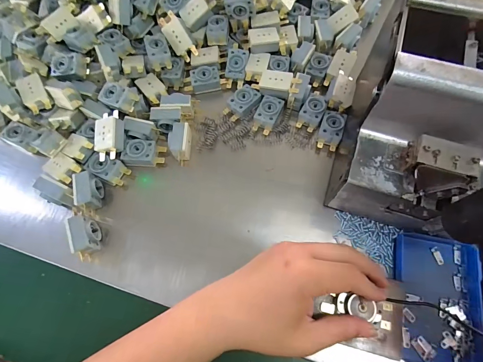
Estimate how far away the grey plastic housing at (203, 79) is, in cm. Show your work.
Edge pixels: (190, 79), (220, 79)
Real size ~ 3.9 cm
Size in pixels = 220 - 190 = 30 px
Focal length ~ 280 px
Depth = focal length * real size / size in pixels = 280 * 3.9 / 30 = 36.4 cm
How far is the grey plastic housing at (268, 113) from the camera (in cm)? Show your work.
Edge pixels: (277, 97), (263, 134)
Real size ~ 4.8 cm
Size in pixels = sqrt((277 - 263)**2 + (134 - 97)**2) = 40 px
Depth = focal length * real size / size in pixels = 280 * 4.8 / 40 = 33.6 cm
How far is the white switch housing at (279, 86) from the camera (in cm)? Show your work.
Edge pixels: (259, 80), (299, 89)
Real size ~ 5.0 cm
Size in pixels = sqrt((299 - 259)**2 + (89 - 80)**2) = 41 px
Depth = focal length * real size / size in pixels = 280 * 5.0 / 41 = 34.1 cm
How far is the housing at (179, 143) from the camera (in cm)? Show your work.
Edge pixels: (183, 122), (182, 165)
Real size ~ 5.1 cm
Size in pixels = sqrt((183 - 182)**2 + (165 - 122)**2) = 43 px
Depth = focal length * real size / size in pixels = 280 * 5.1 / 43 = 33.2 cm
